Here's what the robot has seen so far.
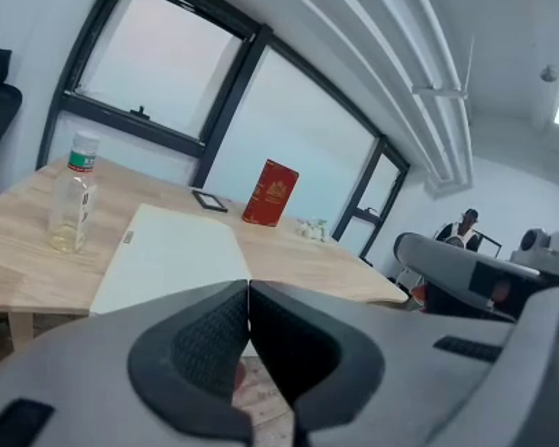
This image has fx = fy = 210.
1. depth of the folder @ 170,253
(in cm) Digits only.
33
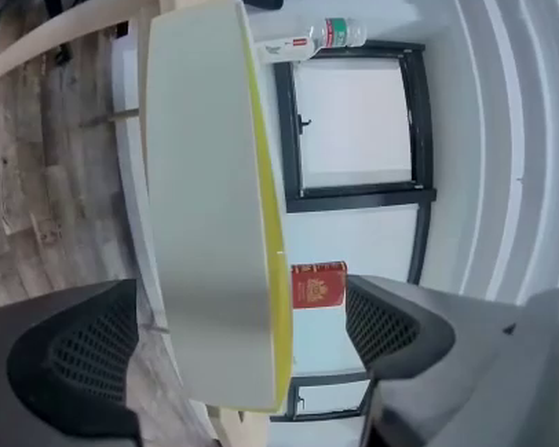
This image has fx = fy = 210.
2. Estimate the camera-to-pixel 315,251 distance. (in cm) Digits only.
135
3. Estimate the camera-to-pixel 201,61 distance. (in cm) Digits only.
7
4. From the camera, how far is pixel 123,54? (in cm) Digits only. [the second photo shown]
68
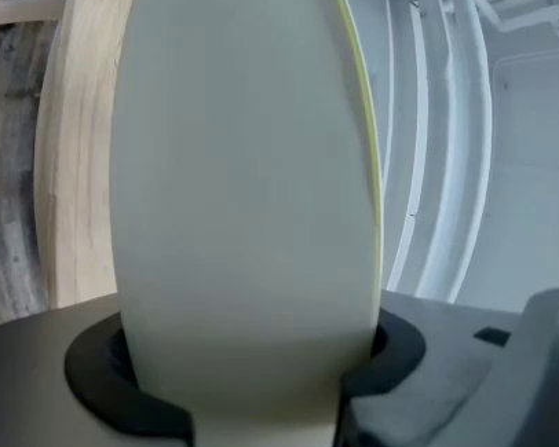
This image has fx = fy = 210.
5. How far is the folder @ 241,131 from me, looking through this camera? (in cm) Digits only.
6
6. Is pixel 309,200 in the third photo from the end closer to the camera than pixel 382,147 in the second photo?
Nope.
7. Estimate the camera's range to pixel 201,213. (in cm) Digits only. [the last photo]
6
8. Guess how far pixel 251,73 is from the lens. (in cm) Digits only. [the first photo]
102
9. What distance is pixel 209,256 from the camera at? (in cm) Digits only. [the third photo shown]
6
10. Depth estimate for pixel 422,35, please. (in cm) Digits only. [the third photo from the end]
75
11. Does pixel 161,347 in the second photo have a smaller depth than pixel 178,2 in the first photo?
Nope.
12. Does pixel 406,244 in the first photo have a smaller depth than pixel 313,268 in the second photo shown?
Yep.
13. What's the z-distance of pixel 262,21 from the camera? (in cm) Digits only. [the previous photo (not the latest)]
65
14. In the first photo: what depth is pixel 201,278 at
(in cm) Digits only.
32
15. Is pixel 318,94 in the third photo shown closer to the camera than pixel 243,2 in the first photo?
Yep.
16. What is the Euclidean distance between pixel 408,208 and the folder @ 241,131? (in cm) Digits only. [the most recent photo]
137
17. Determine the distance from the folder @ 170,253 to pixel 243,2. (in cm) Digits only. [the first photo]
133
